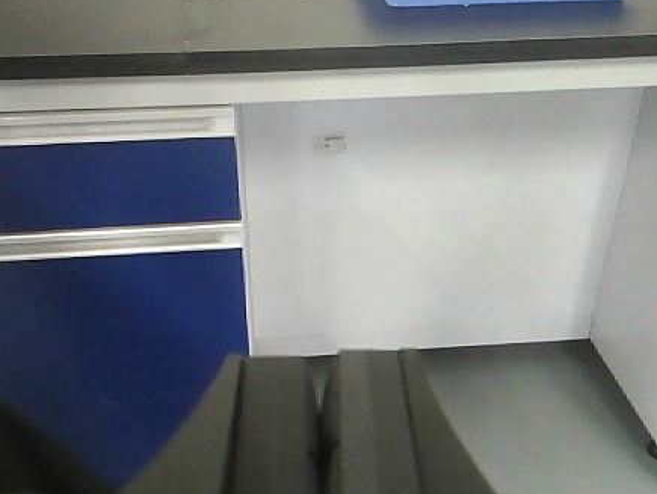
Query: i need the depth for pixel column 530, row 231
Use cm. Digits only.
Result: 135
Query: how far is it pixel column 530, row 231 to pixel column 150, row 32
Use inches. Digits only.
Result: 32
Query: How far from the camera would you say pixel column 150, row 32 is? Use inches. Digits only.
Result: 31
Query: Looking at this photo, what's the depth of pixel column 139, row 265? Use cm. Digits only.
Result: 88
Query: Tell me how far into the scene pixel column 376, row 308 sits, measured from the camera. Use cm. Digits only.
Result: 140
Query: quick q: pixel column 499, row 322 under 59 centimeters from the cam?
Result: No
